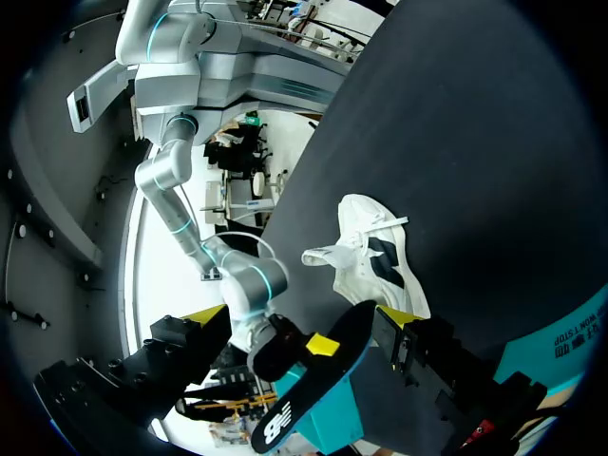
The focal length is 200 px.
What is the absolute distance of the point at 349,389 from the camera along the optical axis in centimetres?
42.7

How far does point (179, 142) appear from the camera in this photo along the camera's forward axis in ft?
1.596

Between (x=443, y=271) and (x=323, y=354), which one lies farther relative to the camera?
(x=443, y=271)

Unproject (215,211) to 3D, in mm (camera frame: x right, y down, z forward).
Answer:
(-1568, -389, 3368)

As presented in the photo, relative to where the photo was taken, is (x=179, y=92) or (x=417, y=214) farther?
(x=179, y=92)

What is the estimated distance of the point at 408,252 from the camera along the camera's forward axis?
1.034 ft

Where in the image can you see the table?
(494, 142)

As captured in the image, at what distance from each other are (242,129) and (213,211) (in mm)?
1769

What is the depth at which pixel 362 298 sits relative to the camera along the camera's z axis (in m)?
0.297

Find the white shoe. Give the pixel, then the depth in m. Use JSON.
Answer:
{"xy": [375, 270], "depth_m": 0.283}

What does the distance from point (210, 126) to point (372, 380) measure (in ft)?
3.230

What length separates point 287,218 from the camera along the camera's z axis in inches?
31.29

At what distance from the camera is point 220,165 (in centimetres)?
299.1

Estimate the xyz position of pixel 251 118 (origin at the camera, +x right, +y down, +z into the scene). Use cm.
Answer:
(-117.3, -263.5, 397.6)

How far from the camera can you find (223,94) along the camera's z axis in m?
0.495

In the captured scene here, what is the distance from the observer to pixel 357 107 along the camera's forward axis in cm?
39.8

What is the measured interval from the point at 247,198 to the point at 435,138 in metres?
3.867

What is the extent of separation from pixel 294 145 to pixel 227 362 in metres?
3.099

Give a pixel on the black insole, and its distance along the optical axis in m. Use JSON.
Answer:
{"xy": [294, 398], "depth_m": 0.176}

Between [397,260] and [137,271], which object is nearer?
[397,260]
